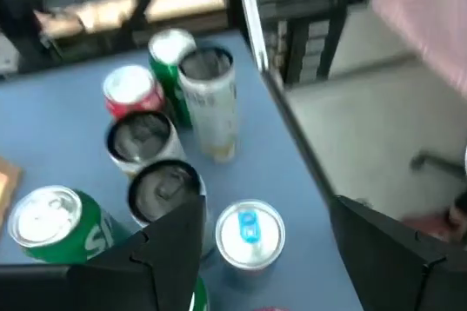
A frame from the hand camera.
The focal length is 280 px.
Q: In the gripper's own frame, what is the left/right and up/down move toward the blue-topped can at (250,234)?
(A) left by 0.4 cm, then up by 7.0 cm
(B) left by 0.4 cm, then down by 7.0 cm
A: B
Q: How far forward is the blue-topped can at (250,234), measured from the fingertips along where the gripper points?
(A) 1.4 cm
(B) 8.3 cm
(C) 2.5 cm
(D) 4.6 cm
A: B
